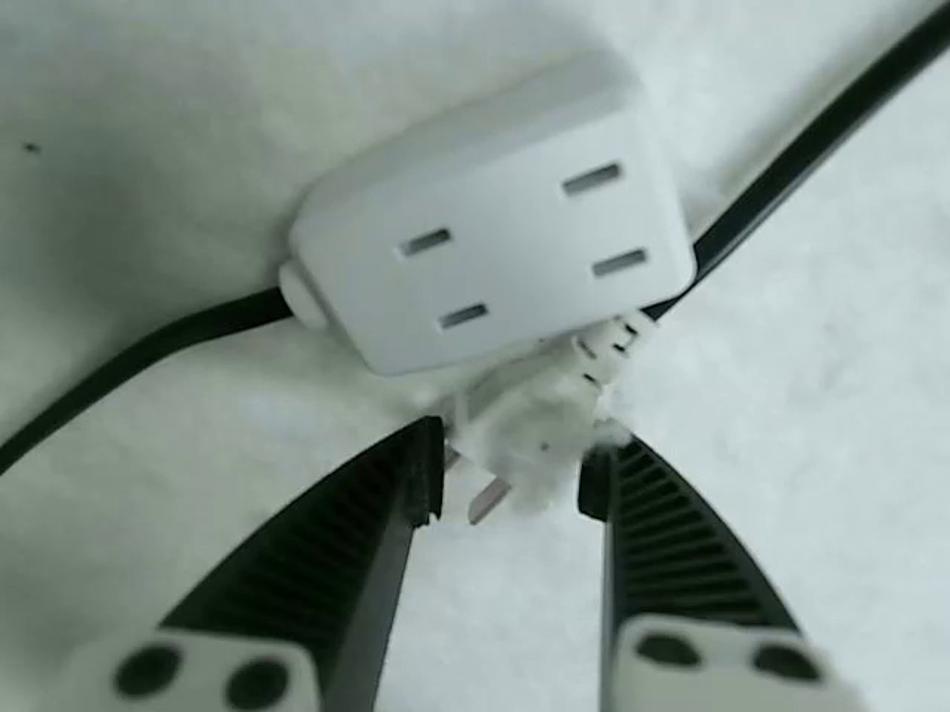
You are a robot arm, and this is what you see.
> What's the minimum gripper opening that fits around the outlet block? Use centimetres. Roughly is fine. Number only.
3
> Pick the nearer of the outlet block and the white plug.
outlet block
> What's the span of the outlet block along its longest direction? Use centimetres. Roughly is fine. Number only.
6
